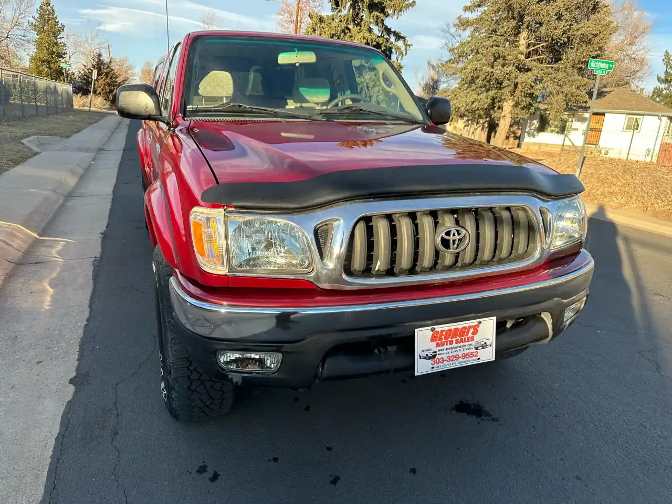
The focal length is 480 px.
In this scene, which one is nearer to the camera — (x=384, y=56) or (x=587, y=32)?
(x=384, y=56)

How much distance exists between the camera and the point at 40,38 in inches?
1794

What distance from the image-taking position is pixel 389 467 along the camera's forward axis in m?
2.16

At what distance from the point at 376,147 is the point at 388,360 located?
3.26 feet

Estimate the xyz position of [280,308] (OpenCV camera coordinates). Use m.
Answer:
(-0.20, 0.20, 1.73)

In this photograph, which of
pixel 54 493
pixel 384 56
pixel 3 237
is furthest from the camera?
pixel 3 237

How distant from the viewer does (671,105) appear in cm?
3581

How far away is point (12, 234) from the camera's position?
16.1 ft

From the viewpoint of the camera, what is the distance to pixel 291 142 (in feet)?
7.54

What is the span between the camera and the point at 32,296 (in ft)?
12.6

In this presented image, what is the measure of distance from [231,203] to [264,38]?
7.09ft

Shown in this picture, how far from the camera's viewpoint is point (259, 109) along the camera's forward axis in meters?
2.98

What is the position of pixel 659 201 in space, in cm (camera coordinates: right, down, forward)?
(610, -94, 912)

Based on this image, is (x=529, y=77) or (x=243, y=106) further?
(x=529, y=77)

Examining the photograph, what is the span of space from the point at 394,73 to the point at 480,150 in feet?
5.03

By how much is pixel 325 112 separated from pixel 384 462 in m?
2.08

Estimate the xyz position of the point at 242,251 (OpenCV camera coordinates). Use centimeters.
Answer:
(-34, 0, 178)

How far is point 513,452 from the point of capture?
229 cm

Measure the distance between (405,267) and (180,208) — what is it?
0.92 metres

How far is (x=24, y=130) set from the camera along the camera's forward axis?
48.5 ft

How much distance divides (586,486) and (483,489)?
46 cm

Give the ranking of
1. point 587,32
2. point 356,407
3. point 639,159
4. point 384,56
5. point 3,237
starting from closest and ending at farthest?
point 356,407 → point 384,56 → point 3,237 → point 587,32 → point 639,159

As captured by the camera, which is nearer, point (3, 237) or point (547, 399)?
point (547, 399)
